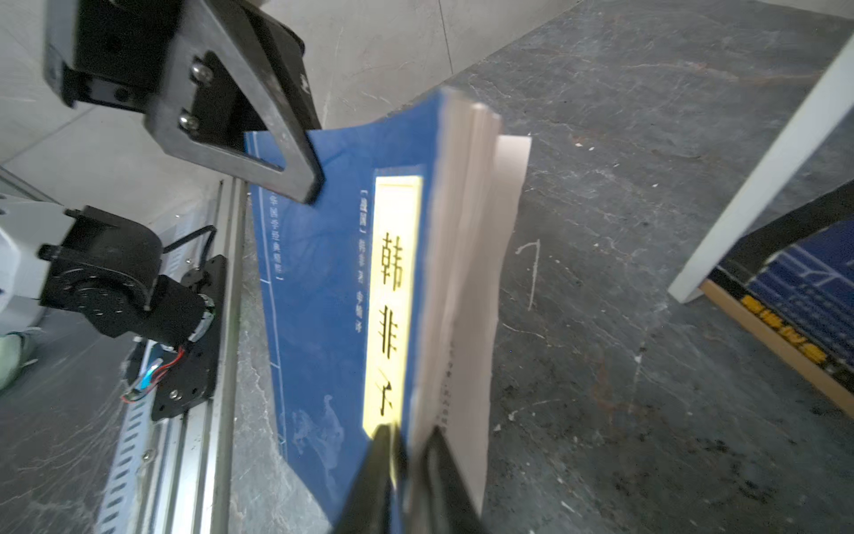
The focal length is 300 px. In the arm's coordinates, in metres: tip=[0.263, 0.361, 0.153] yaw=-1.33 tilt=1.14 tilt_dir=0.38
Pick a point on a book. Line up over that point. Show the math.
Book: at (380, 262)
Spot straight below the gripper: (404, 439)
Offset right in the image ≈ 0.001 m
Offset up in the image ≈ 0.045 m
Image right, in the arm's axes = (cos(yaw), sin(yaw)) = (cos(-1.33), sin(-1.33)) = (0.238, -0.971)
Image up, in the arm's axes = (-sin(yaw), cos(yaw)) = (0.971, 0.238)
Move = offset right * image right + offset up * image up = 0.001 * (0.238, -0.971) + 0.045 * (0.971, 0.238) = (0.044, 0.010) m
Goal = tip + move = (0.263, 0.361) + (0.044, 0.010) = (0.307, 0.371) m
Length of the move = sqrt(0.044^2 + 0.010^2) = 0.045 m
Already lined up (within 0.02 m)? 0.045 >= 0.02, so no
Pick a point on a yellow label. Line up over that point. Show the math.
Yellow label: at (396, 193)
Spot straight below the gripper: (404, 439)
Offset right in the image ≈ 0.011 m (measured parallel to the ground, though from here the point appears left of the landing spot)
Offset up in the image ≈ 0.056 m
Image right, in the arm's axes = (cos(yaw), sin(yaw)) = (cos(-1.33), sin(-1.33)) = (0.238, -0.971)
Image up, in the arm's axes = (-sin(yaw), cos(yaw)) = (0.971, 0.238)
Move = offset right * image right + offset up * image up = 0.011 * (0.238, -0.971) + 0.056 * (0.971, 0.238) = (0.057, 0.003) m
Goal = tip + move = (0.263, 0.361) + (0.057, 0.003) = (0.320, 0.364) m
Length of the move = sqrt(0.057^2 + 0.003^2) = 0.057 m
Already lined up (within 0.02 m)? 0.057 >= 0.02, so no
